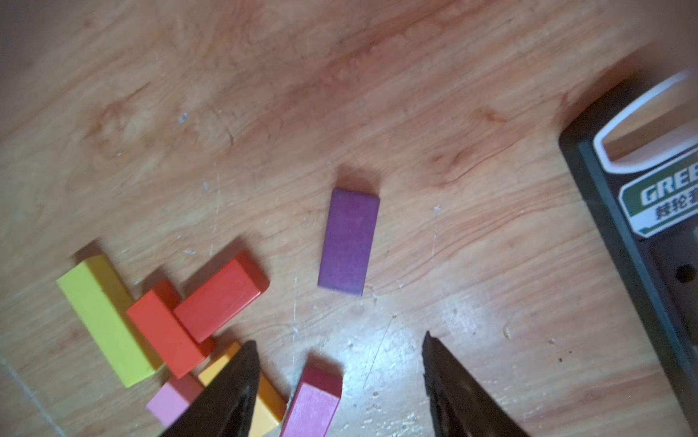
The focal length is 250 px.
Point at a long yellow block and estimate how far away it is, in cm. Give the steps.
Pixel: (100, 299)
Edge pixels: (77, 264), (148, 376)
Span in the image = √((148 - 77)² + (376 - 264)²) = 133 px
Actual span ≈ 9.0 cm
Depth = focal length × actual span / span in the image = 250 × 9.0 / 133 = 16.9 cm
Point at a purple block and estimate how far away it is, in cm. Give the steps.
Pixel: (352, 217)
Edge pixels: (338, 290), (357, 192)
Span in the image = √((357 - 338)² + (290 - 192)²) = 100 px
Actual span ≈ 5.9 cm
Depth = focal length × actual span / span in the image = 250 × 5.9 / 100 = 14.8 cm
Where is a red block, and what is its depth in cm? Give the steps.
Pixel: (183, 354)
Edge pixels: (145, 294), (199, 363)
Span in the image = √((199 - 145)² + (363 - 294)²) = 88 px
Actual span ≈ 5.9 cm
Depth = focal length × actual span / span in the image = 250 × 5.9 / 88 = 16.8 cm
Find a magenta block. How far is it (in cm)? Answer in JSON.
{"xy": [177, 393], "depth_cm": 17.8}
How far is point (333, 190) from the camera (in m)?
0.149
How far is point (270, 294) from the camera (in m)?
0.177
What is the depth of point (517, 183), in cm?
14.9
